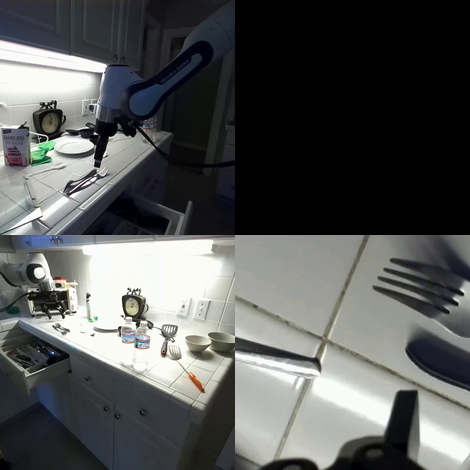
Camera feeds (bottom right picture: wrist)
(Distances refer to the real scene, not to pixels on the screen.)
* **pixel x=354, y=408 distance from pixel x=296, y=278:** 82 millimetres
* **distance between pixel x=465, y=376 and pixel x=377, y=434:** 70 millimetres
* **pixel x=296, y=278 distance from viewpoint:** 252 millimetres
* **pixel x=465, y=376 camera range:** 248 millimetres
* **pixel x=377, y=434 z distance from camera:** 287 millimetres
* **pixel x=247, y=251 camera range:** 253 millimetres
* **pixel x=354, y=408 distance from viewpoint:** 282 millimetres
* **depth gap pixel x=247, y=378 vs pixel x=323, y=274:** 49 millimetres
